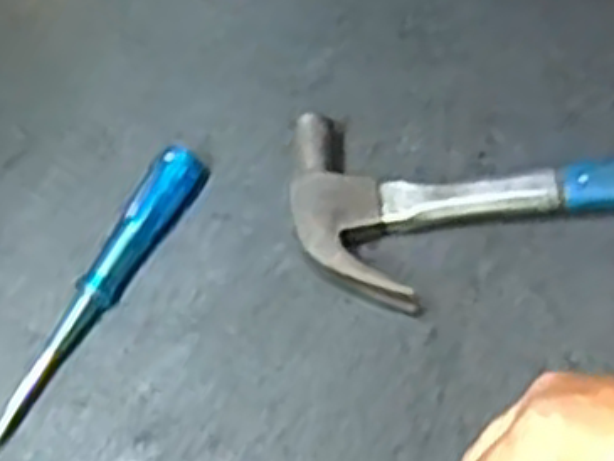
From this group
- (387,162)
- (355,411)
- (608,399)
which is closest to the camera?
(608,399)

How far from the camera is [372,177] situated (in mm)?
693

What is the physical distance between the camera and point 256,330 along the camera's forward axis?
67.2 centimetres

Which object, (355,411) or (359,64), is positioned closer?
(355,411)

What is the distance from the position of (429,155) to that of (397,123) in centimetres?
3.0

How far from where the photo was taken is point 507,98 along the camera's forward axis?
2.421ft

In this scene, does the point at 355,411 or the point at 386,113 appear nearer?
the point at 355,411

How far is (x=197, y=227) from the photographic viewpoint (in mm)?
716

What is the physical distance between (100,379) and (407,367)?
174mm

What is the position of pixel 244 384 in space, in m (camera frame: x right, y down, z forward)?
(-0.035, 0.086, 0.655)

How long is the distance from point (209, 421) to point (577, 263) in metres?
0.231

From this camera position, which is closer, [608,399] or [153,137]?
[608,399]

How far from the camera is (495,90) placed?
740 mm

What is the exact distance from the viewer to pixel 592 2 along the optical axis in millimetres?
760

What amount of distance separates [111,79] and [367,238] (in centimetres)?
20.0

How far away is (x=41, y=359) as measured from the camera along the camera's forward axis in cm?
66.6

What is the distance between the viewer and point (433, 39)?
75.8 centimetres

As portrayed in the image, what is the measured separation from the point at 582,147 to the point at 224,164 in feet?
0.735

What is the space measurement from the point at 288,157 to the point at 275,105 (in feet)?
0.136

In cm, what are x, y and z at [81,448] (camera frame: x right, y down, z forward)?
(-12.4, 12.0, 64.8)

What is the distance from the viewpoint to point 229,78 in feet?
2.467

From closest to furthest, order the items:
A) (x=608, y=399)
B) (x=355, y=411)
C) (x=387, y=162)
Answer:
(x=608, y=399)
(x=355, y=411)
(x=387, y=162)

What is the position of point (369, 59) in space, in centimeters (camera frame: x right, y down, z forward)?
(4.0, -11.1, 75.5)
